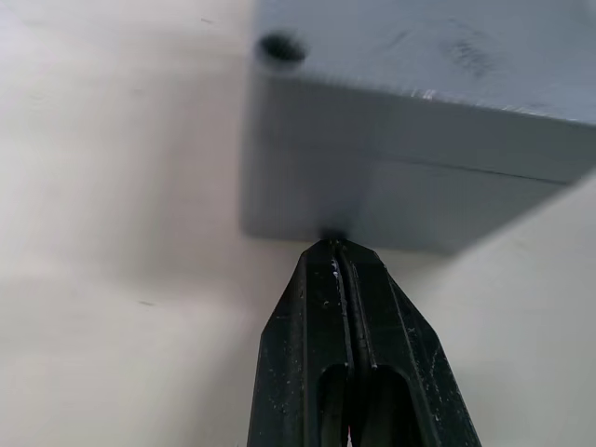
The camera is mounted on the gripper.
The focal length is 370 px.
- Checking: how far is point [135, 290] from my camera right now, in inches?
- roughly 3.2 inches
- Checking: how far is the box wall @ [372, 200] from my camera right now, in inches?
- roughly 2.9 inches
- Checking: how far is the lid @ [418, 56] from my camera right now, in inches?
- roughly 2.3 inches
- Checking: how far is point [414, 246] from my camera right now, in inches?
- roughly 3.8 inches
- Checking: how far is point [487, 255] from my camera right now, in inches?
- roughly 4.1 inches
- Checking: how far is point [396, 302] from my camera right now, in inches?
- roughly 2.7 inches
